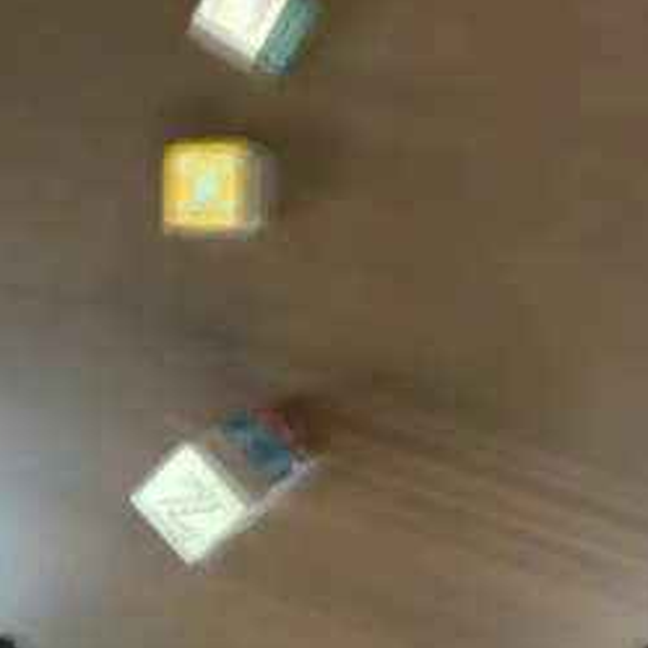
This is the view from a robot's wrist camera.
<question>What's the yellow-faced cube near 217,170's width?
A. 1 cm
B. 8 cm
C. 2 cm
D. 4 cm</question>
<answer>D. 4 cm</answer>
<question>the depth at the yellow-faced cube near 217,170?
A. 33 cm
B. 46 cm</question>
<answer>A. 33 cm</answer>
